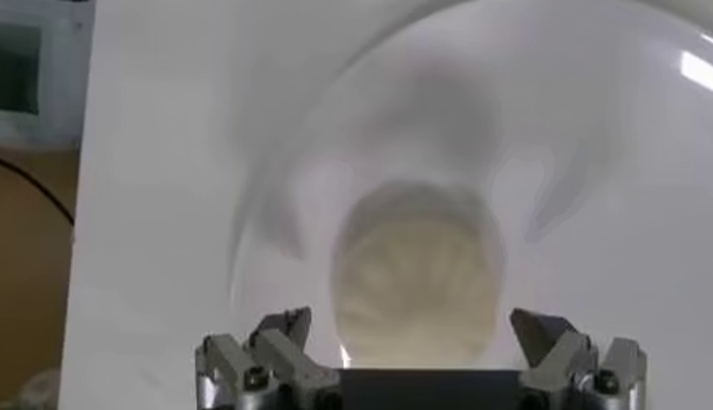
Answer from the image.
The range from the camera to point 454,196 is 10 inches.
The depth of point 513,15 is 10 inches.
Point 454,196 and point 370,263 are 2 inches apart.
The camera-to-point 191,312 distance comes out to 11 inches.
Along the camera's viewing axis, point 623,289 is 11 inches out.
